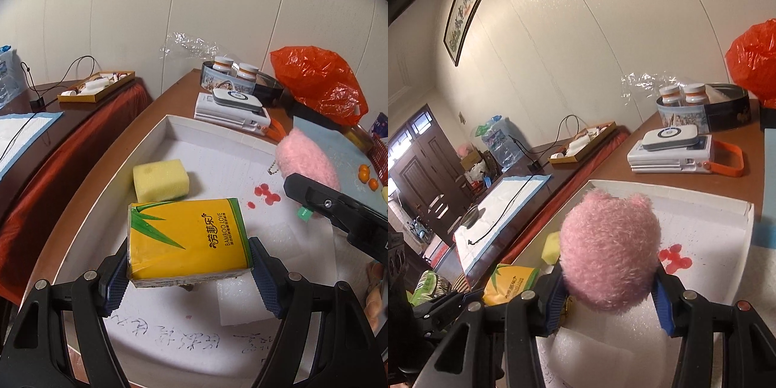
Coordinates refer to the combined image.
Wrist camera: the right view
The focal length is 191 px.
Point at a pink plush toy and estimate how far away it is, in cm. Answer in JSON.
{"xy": [609, 250], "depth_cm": 8.9}
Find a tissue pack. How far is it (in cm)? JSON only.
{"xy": [511, 283], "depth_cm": 14.9}
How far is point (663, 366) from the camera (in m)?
0.117
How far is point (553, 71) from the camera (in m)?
0.754
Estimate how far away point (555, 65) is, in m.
0.711
